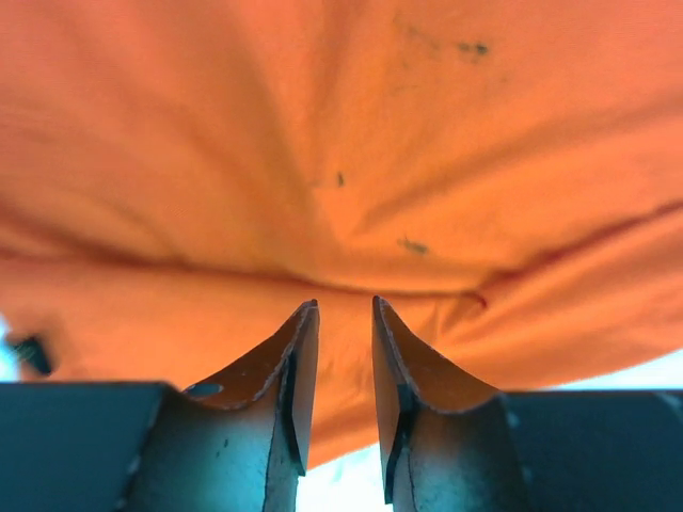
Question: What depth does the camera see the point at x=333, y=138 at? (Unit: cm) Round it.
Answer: ~15 cm

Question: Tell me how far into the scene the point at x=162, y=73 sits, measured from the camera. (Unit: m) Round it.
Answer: ~0.14 m

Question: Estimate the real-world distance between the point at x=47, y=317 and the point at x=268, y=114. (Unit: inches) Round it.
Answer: ~5 in

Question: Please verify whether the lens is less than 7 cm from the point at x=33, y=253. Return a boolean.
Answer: false

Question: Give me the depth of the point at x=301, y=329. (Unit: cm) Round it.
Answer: ~11 cm

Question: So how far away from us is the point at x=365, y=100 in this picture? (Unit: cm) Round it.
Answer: ~15 cm

